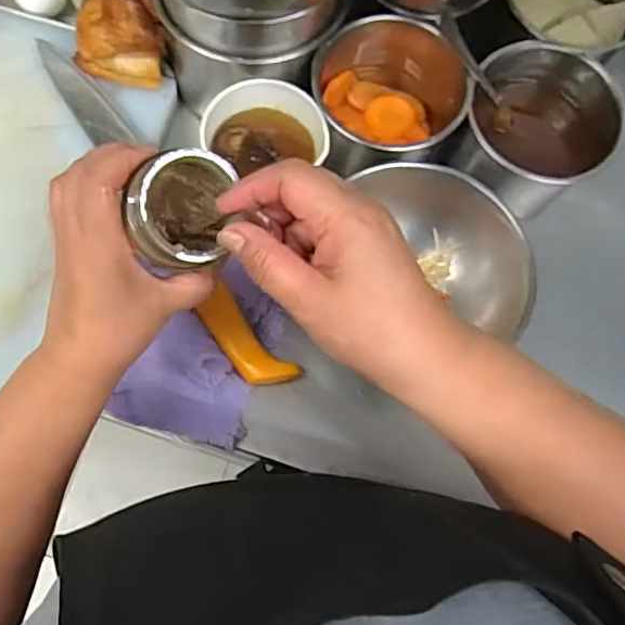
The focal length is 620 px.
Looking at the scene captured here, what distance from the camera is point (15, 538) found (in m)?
0.320

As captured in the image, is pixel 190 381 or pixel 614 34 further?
pixel 614 34

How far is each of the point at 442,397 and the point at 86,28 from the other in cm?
42.7

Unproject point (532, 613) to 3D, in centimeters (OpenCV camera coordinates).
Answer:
(7.9, 11.0, 23.4)

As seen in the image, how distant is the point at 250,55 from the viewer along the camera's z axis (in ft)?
1.592

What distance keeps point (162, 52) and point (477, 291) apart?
333 millimetres

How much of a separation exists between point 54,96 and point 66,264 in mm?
254

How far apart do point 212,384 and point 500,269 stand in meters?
0.234

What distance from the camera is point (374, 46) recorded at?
1.697 ft

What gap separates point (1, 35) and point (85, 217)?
32.9cm

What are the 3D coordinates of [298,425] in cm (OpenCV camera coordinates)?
(-1.2, 9.1, 49.3)

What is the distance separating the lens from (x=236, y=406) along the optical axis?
1.562 feet

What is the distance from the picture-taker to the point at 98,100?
20.28 inches

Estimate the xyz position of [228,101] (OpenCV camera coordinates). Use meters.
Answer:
(-0.068, -0.167, 0.488)

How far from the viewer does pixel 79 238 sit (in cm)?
32.5

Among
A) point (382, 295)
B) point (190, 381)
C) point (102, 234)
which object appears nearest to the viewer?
point (382, 295)

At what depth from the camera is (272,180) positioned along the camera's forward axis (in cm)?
29.1

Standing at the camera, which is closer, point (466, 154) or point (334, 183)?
point (334, 183)

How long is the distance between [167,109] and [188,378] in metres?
0.242

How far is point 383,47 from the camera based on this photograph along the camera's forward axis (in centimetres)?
51.9

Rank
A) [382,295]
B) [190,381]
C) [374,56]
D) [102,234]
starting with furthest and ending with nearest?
[374,56], [190,381], [102,234], [382,295]

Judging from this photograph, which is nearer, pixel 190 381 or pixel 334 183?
pixel 334 183

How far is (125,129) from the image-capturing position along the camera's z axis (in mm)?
519
